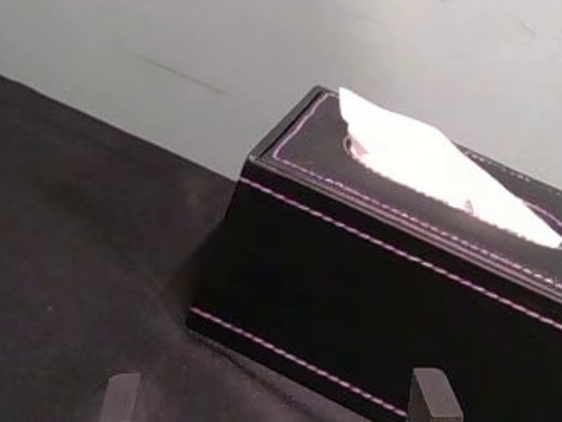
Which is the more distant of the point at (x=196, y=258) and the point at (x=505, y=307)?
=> point at (x=196, y=258)
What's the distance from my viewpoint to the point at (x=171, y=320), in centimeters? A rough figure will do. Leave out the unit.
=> 31
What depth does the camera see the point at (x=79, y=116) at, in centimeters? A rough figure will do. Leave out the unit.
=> 45
